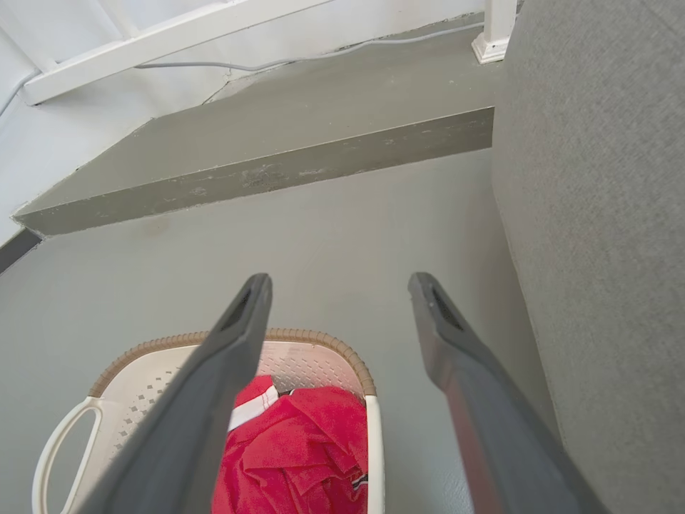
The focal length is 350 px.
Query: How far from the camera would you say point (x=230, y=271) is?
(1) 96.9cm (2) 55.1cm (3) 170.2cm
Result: 2
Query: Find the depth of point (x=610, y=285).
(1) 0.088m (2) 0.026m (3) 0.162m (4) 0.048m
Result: 3
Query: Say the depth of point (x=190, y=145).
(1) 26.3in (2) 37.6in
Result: 1
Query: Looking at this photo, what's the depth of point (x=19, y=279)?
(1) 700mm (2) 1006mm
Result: 1
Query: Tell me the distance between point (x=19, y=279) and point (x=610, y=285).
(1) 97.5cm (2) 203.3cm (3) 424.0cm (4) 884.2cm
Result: 1
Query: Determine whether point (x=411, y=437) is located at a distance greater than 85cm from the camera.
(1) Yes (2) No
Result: 2
